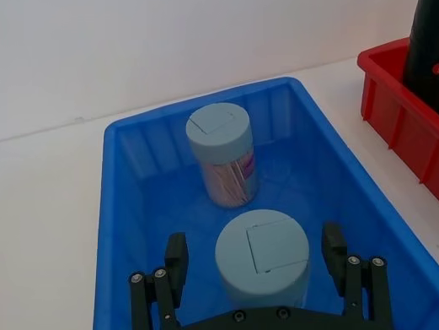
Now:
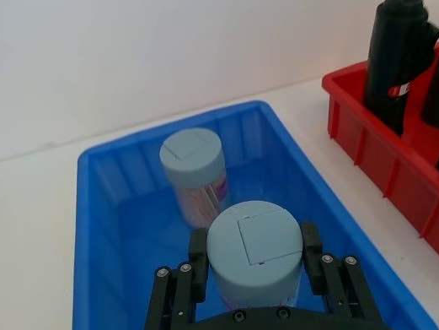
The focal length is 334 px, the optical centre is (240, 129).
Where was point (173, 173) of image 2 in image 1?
[199, 148]
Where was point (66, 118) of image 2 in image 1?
[94, 92]
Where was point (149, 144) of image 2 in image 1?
[175, 120]
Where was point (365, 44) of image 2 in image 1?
[405, 21]
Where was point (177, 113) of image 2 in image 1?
[204, 90]
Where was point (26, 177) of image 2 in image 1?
[56, 150]
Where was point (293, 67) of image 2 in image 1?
[326, 44]
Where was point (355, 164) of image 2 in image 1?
[389, 148]
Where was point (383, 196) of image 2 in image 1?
[420, 182]
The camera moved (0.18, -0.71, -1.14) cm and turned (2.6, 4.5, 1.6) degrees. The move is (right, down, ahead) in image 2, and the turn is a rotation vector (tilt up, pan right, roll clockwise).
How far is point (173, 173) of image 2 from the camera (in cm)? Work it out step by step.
Match in image 1: (199, 148)
Lens distortion: small
Corrected for the turn = (199, 148) rotated by (-2.6, -4.5, -1.6) degrees = (173, 165)
Parallax in y = 165 - 173 = -8 px, too small to triangulate
Depth: about 24.5 cm
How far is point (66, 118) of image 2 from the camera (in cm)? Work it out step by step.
Match in image 1: (94, 92)
Lens distortion: small
Corrected for the turn = (94, 92) rotated by (-2.6, -4.5, -1.6) degrees = (61, 111)
Parallax in y = 111 - 118 = -7 px, too small to triangulate
Depth: about 37.1 cm
